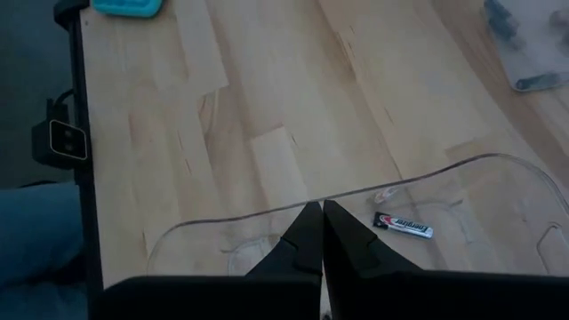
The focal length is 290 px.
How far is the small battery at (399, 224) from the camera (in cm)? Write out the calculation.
Real size ≈ 4.8 cm
Edges: (375, 219), (432, 231)
Apparent size = √((432 - 375)² + (231 - 219)²) = 58 px
Distance = focal length · real size / apparent size = 290 · 4.8 / 58 = 24.0 cm
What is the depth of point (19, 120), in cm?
154.0
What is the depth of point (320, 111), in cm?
31.2
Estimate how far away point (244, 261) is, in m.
0.282
